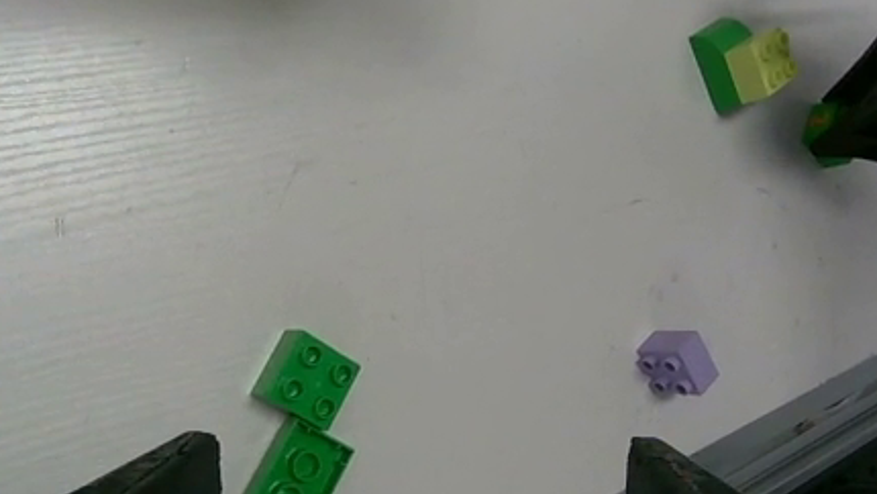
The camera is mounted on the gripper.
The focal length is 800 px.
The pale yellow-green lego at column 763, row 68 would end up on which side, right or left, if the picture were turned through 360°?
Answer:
right
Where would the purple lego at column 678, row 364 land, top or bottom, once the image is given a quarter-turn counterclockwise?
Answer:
top
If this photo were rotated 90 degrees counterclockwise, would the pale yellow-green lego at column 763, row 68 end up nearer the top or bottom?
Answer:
top
